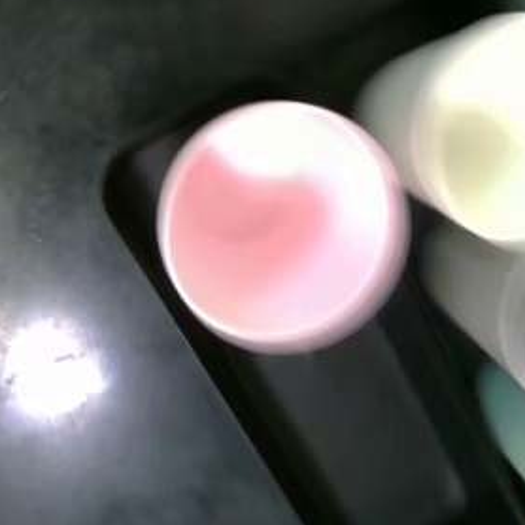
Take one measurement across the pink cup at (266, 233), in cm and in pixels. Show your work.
True size ≈ 7.8 cm
Opposite edges: (173, 281), (392, 171)
Size in pixels = √((392 − 173)² + (281 − 171)²) = 245 px
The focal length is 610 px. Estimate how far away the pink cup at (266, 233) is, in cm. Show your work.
Depth = focal length × true size / size in pixels = 610 × 7.8 / 245 = 19.4 cm
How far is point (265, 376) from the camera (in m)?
0.292
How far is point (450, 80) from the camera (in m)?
0.202
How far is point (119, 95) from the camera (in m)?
0.262
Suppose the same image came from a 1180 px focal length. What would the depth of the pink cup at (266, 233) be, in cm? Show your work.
Depth = focal length × true size / size in pixels = 1180 × 7.8 / 245 = 37.6 cm
